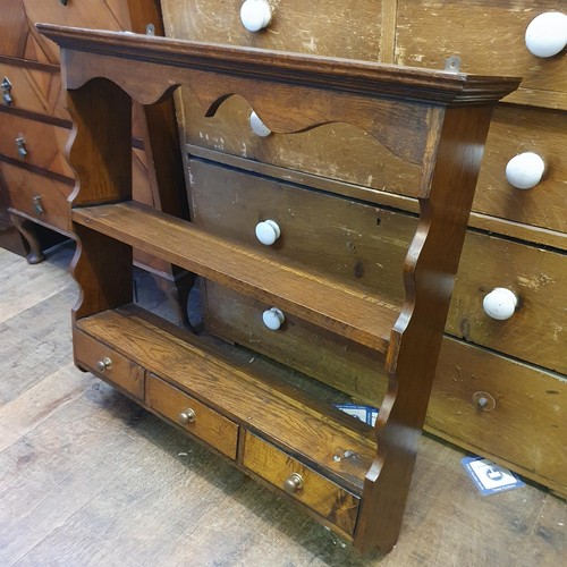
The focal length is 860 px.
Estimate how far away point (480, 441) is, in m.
1.85
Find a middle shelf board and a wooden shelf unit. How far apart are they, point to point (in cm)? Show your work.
Middle shelf board: at (247, 271), depth ~ 162.1 cm
Wooden shelf unit: at (315, 297), depth ~ 154.1 cm
Offset in the image plane ~ 13.4 cm
Depth offset = 162.1 - 154.1 = 8.0 cm
Total distance = sqrt(offset in the image plane**2 + depth offset**2) = sqrt(13.4**2 + 8.0**2) = 15.6 cm
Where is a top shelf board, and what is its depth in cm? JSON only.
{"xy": [288, 68], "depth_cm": 136.4}
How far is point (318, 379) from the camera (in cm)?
207.7
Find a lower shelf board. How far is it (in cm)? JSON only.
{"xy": [235, 408], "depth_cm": 168.4}
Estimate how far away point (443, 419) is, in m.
1.89
